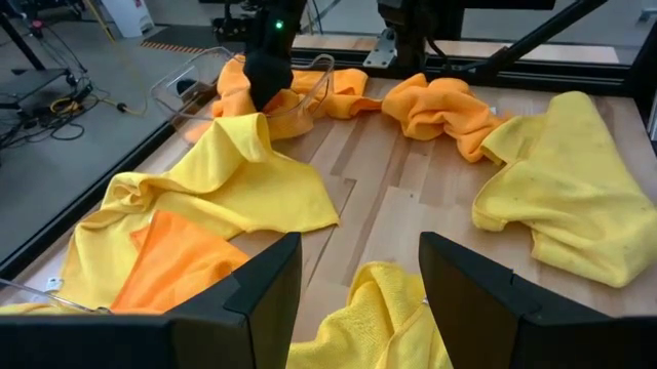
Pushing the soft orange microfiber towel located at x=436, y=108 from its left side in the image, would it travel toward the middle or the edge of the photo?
The edge.
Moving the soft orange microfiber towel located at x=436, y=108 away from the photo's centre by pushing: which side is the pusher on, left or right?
Left.
